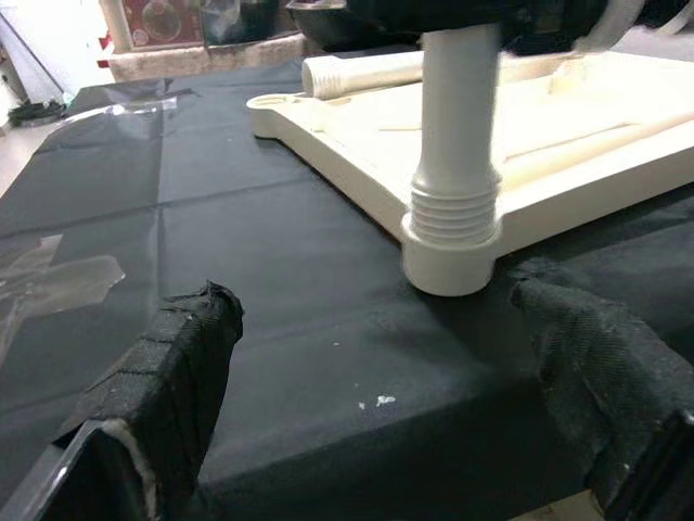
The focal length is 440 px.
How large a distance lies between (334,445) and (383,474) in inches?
0.96

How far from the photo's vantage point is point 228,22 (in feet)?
3.52

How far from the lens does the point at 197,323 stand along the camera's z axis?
0.08m

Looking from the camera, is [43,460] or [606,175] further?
[606,175]

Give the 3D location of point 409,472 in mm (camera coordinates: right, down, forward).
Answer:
(25, 89, 185)

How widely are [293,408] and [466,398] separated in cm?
7.7

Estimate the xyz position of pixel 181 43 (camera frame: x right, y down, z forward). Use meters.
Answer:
(-0.421, -0.542, 1.087)

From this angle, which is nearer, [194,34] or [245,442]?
[245,442]

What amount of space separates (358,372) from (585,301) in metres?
0.14

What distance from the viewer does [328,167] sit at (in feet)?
1.25

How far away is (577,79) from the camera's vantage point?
495mm

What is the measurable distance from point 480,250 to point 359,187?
0.13 metres

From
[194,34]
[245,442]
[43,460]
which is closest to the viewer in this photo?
[43,460]

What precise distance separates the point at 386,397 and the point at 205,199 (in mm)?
255

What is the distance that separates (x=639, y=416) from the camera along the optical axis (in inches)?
2.47

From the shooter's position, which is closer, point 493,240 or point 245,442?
point 245,442

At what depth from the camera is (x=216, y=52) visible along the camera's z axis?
1.09 m

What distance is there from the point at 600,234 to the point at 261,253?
0.23 meters

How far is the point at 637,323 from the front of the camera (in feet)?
0.23

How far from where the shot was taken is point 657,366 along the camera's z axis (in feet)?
0.21

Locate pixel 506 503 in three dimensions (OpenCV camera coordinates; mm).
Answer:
(75, 116, 210)

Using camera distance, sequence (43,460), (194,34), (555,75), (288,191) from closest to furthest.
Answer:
(43,460)
(288,191)
(555,75)
(194,34)

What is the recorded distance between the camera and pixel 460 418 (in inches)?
7.48
